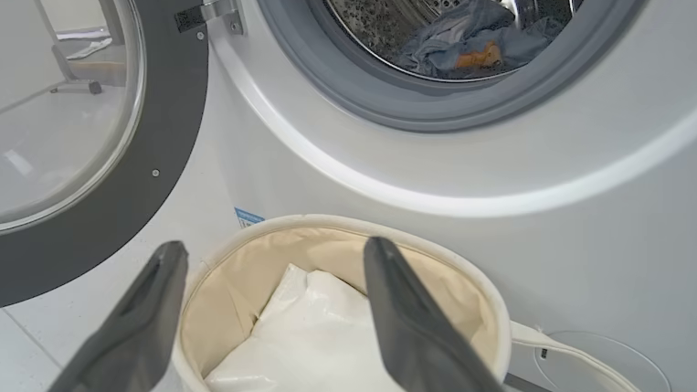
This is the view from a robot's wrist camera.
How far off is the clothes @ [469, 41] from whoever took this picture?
About 49.2 centimeters.
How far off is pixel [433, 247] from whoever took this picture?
About 47.0 centimeters.
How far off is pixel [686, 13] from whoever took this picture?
About 28.7 centimeters.
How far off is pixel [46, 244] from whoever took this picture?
About 40.2 centimeters.
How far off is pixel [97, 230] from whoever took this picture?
About 43.7 centimeters.
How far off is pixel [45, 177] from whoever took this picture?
About 38.8 centimeters.
